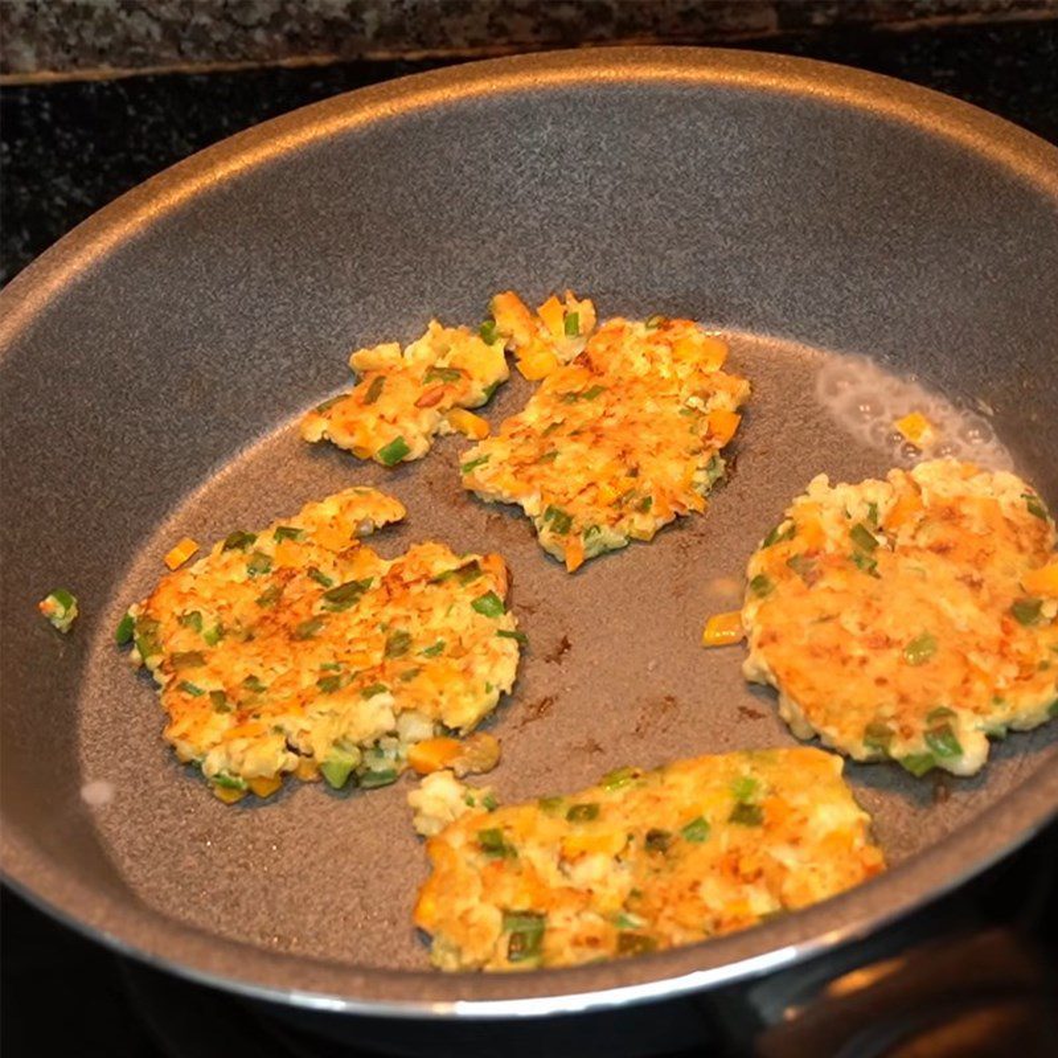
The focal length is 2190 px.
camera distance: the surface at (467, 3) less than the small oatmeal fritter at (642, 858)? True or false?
False.

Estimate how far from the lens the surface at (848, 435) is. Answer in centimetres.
51.3 cm.

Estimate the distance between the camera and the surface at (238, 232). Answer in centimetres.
52.8 cm.

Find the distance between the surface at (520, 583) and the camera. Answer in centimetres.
49.8 cm.

